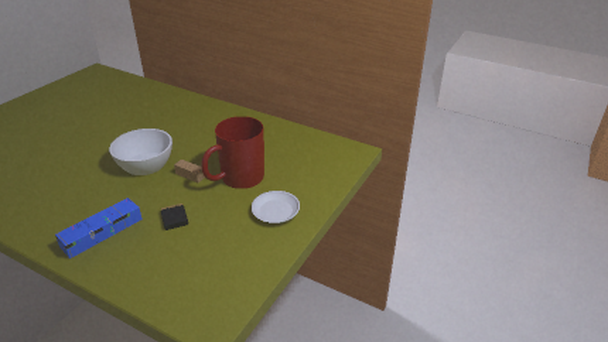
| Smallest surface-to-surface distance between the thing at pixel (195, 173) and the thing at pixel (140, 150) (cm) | 2.0 |
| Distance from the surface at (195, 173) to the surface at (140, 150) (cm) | 15.2 |
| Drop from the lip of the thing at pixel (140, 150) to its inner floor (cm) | 4.1 |
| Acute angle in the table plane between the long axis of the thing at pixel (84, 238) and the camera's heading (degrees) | 44 |
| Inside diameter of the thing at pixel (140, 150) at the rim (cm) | 9.9 |
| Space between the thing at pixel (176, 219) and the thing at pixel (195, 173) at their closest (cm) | 6.2 |
